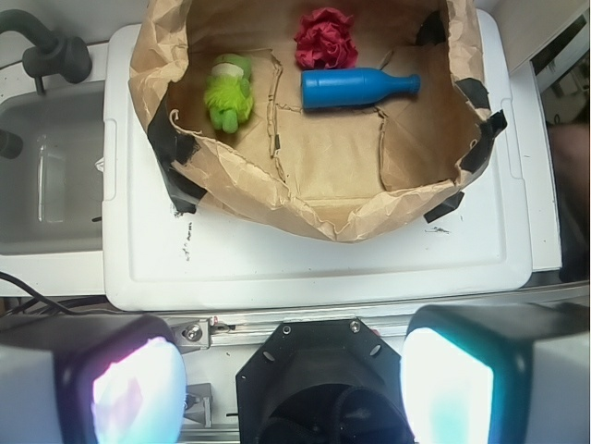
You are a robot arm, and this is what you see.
Edge to edge, the blue bottle spans 1.3 in.
Measured across, the green animal comes to 1.6 in.
The true length of the blue bottle, not its pixel size, is 4.4 in.
From the look of it, the red cloth ball is 10.5 in from the camera.
